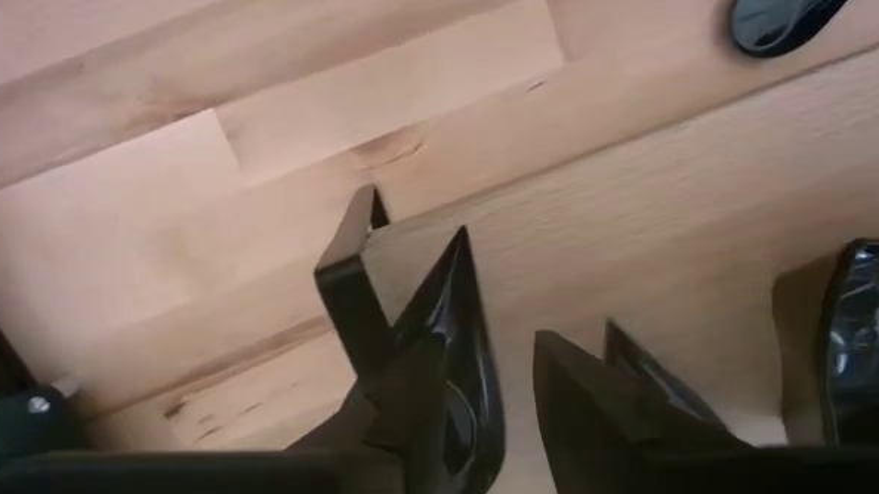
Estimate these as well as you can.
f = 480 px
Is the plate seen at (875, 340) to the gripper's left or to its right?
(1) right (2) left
(1)
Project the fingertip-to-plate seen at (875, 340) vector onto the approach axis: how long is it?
2.1 centimetres
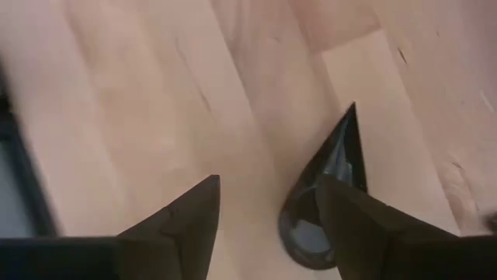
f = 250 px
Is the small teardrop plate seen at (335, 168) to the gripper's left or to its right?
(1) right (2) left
(1)
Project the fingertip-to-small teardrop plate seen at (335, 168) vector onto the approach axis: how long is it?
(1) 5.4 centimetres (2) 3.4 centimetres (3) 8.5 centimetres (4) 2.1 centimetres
(2)
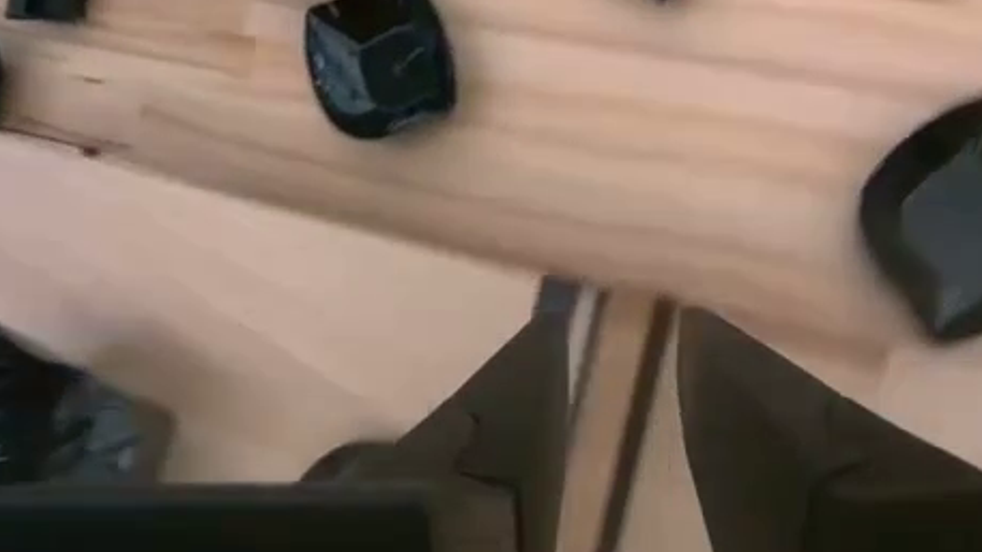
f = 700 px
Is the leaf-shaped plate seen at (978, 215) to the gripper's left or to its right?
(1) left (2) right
(2)
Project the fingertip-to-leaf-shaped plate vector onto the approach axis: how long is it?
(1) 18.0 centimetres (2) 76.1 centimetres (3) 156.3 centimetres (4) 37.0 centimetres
(1)
